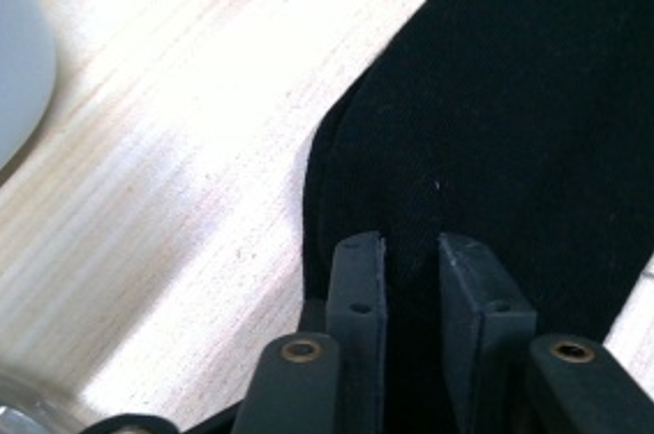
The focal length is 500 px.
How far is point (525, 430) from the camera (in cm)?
7.0
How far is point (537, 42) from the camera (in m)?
0.124
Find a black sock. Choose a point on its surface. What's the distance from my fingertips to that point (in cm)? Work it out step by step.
Where the fingertips would meet: pixel (418, 286), depth ~ 11.2 cm
Black sock: pixel (518, 135), depth ~ 11.9 cm
Ahead = object depth - fingertip depth = 11.9 - 11.2 = 0.7 cm
Right of the fingertips ~ 2.4 cm
Down from the fingertips ~ -3.6 cm
Total distance = sqrt(ahead**2 + right**2 + down**2) = sqrt(0.7**2 + 2.4**2 + (-3.6)**2) = 4.4 cm
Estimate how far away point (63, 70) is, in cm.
12.1
